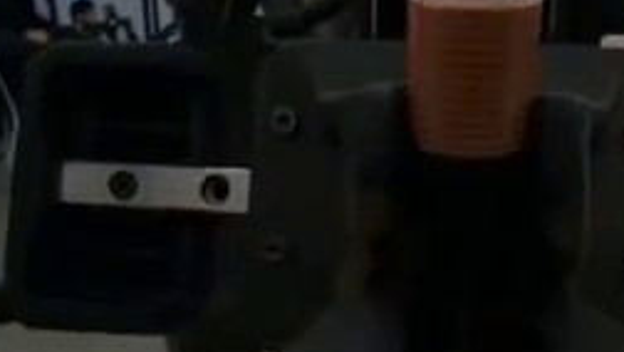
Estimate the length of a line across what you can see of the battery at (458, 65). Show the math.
Actual size: about 1.5 cm
Edges: (406, 64), (540, 69)
Apparent size = sqrt((540 - 406)^2 + (69 - 64)^2) = 134 px
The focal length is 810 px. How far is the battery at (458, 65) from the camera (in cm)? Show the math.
Distance = focal length * actual size / apparent size = 810 * 1.5 / 134 = 9.1 cm
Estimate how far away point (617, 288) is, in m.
0.149
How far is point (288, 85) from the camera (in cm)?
16.0
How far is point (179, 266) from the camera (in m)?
0.177
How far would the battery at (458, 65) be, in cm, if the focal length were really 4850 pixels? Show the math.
Distance = focal length * actual size / apparent size = 4850 * 1.5 / 134 = 54.3 cm
